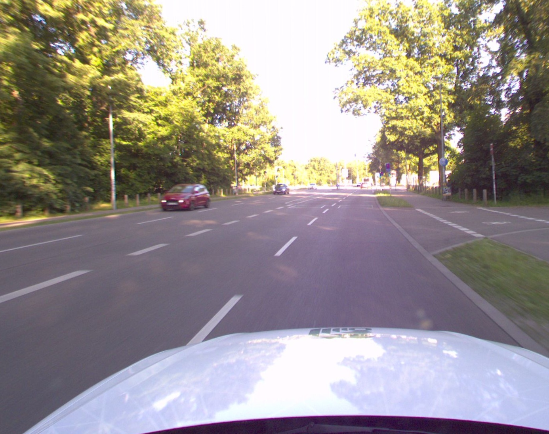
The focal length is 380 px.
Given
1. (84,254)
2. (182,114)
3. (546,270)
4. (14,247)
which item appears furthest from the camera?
(182,114)

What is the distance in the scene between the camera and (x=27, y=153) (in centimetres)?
2114

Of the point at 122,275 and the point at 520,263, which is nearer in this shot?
the point at 520,263

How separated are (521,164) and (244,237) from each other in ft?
53.1

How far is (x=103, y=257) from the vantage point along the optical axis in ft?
28.6

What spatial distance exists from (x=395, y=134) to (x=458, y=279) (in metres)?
35.8

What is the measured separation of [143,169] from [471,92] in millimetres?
27724

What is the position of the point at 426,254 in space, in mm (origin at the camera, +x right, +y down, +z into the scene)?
(3259, 795, 7881)

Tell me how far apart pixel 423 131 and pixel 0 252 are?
35.8 meters

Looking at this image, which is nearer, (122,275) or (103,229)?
(122,275)

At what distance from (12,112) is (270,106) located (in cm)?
4074

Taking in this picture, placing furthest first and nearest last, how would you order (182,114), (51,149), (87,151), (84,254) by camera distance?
(182,114) → (87,151) → (51,149) → (84,254)

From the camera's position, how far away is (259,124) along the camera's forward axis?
178ft

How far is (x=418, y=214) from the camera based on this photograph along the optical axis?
16.7 metres

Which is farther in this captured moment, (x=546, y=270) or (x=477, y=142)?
(x=477, y=142)

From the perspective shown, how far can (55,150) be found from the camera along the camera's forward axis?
73.2 ft

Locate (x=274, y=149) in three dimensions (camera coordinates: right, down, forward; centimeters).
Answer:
(38, -994, 5647)

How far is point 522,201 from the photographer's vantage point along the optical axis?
1849 cm

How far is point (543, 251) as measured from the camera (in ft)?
23.5

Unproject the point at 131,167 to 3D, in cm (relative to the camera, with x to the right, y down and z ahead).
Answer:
(-1230, -449, 3628)

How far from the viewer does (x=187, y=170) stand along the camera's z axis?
42462 mm

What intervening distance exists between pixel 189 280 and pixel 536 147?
19467 millimetres

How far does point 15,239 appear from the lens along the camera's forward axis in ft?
39.8
